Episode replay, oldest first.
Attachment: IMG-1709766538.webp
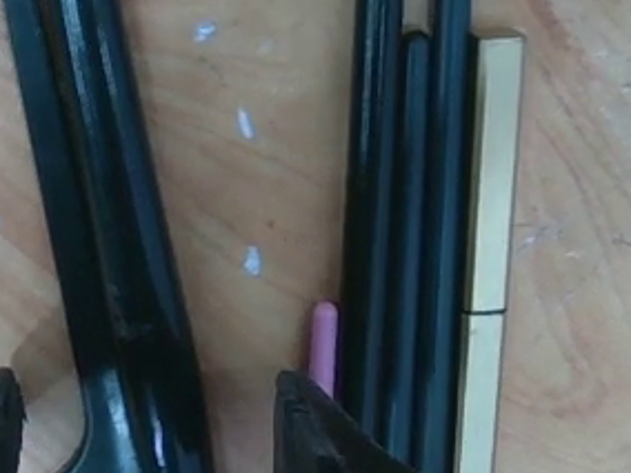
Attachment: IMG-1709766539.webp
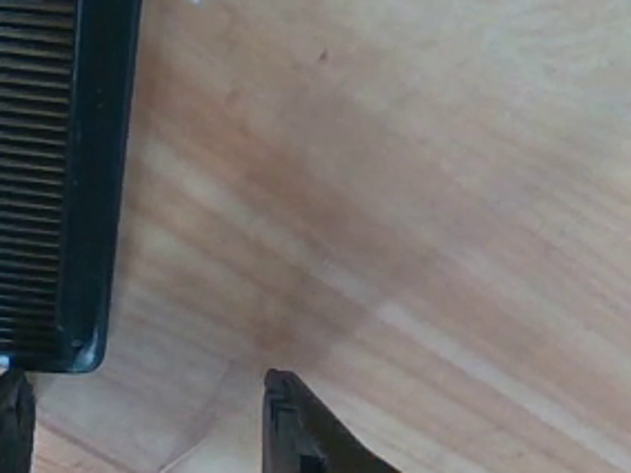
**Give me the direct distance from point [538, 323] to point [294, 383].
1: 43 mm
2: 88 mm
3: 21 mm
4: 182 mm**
1

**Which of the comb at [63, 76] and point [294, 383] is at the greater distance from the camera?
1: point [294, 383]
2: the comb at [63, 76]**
1

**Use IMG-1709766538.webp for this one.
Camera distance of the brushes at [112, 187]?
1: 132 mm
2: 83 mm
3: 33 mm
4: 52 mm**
1

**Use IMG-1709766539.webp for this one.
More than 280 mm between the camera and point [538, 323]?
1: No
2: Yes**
1

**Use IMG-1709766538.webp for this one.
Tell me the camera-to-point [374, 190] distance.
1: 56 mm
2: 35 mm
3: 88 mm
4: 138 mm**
4

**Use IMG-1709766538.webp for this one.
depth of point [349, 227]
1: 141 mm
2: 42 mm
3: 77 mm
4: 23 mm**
1

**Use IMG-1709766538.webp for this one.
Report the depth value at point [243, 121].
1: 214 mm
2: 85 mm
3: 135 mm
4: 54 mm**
3

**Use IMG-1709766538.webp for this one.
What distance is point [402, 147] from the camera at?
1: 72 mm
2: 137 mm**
2

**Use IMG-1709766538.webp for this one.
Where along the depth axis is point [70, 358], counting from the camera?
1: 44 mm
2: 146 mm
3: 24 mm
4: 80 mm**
2

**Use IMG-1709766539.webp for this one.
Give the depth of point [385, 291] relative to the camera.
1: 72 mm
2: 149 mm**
2

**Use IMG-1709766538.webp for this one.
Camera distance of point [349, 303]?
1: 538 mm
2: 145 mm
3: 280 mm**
2

